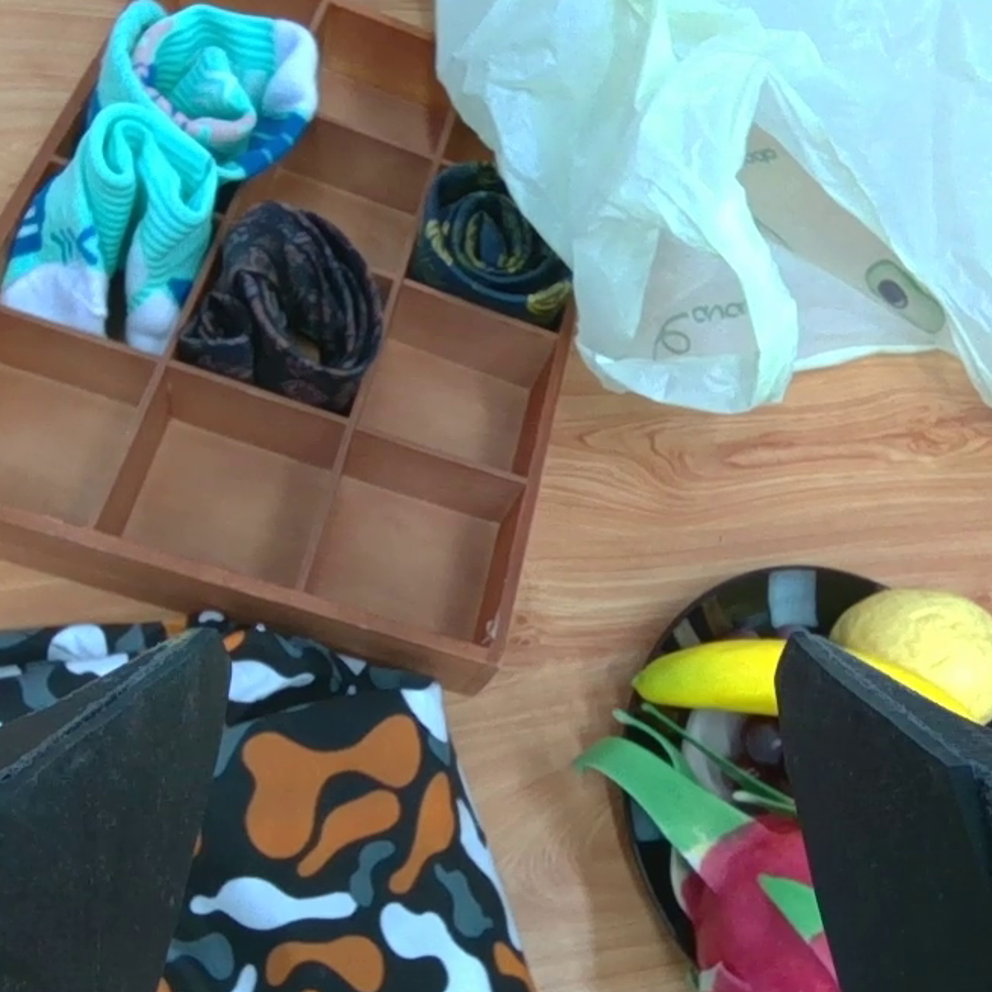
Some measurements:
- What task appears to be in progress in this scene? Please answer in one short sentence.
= The gripper appears to be sorting rolled socks and other fabric items into a divided box.
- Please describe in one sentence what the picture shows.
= The picture shows two black gripper fingers above a wood-grain surface bearing a divided brown box with rolled fabrics, a translucent plastic bag, a camouflage-style patterned cloth and a dark dish of fruit.
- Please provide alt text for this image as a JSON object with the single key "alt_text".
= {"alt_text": "Overhead view of a wooden compartment box holding rolled fabric items, beside a pale plastic bag, a patterned cloth and a dark bowl of fruit, with two black gripper fingers in the foreground."}
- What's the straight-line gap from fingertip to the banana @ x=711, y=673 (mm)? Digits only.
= 285
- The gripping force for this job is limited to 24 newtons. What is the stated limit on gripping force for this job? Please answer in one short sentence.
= The gripping force is limited to 24 newtons.
